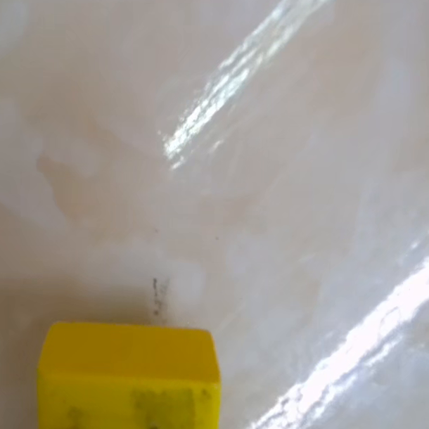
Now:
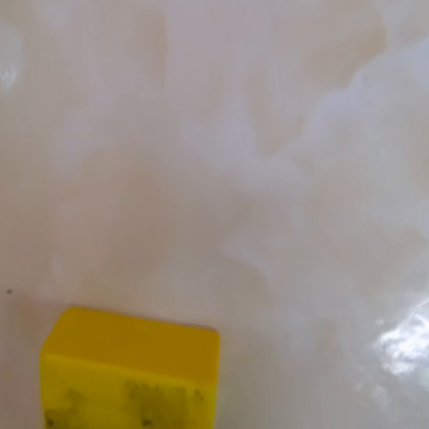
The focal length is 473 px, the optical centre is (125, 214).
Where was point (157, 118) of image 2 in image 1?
[296, 349]
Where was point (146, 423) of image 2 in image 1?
moved
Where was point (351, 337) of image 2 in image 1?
out of view
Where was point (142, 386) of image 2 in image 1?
moved
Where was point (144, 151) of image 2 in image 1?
[280, 371]
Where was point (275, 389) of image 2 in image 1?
out of view
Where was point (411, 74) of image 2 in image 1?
out of view
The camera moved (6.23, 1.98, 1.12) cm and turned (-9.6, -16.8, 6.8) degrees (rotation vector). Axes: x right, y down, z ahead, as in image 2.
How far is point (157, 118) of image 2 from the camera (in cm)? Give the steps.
In image 1: (296, 349)
Lens distortion: small, but non-square pixels can throw off triangulation
Depth by eye ≈ 7.9 cm
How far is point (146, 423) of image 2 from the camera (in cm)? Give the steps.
In image 1: it moved, so can't triangulate
Depth by eye ≈ 7.9 cm
